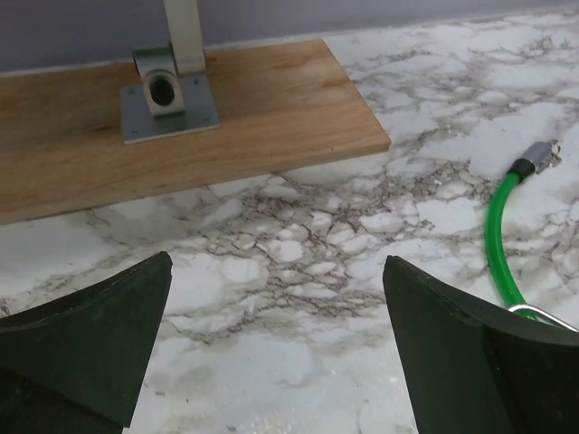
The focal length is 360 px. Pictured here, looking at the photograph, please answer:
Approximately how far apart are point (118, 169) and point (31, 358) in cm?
30.3

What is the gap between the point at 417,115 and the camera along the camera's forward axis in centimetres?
42.4

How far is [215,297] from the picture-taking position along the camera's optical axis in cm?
28.0

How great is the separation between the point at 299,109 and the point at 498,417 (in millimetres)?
372

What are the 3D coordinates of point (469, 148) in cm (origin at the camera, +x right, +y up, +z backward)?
(19.7, 8.1, -39.2)

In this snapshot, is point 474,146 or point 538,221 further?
point 474,146

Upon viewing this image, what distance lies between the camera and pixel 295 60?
0.460 meters

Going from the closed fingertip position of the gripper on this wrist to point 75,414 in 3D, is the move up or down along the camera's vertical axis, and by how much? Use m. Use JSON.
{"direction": "down", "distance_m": 0.028}

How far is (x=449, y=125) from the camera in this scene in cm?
41.4

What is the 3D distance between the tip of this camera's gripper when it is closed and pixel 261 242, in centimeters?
16.3

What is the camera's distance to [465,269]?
0.990 feet

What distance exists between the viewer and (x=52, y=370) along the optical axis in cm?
7.7

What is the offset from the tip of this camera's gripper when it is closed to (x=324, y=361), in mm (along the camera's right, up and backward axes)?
(30, -82, -105)

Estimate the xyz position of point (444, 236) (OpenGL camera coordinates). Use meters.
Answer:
(0.139, -0.014, -0.321)

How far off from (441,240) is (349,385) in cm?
15.5

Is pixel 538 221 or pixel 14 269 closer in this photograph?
pixel 14 269

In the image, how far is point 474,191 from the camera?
35.5 centimetres

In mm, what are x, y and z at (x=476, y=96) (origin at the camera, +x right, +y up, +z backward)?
(236, 160, -450)

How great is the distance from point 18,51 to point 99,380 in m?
0.512

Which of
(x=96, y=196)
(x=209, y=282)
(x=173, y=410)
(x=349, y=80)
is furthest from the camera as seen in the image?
(x=349, y=80)

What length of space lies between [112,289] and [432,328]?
9.3cm

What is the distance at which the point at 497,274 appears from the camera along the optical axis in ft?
0.956

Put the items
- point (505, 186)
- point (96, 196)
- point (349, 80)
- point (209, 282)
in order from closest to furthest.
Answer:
1. point (209, 282)
2. point (96, 196)
3. point (505, 186)
4. point (349, 80)

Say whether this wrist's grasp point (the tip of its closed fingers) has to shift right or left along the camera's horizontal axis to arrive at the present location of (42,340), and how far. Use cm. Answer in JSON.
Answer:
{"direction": "left", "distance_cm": 4.6}

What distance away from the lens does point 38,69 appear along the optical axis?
44.9cm

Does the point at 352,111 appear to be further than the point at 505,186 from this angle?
Yes

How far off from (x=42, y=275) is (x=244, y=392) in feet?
0.631
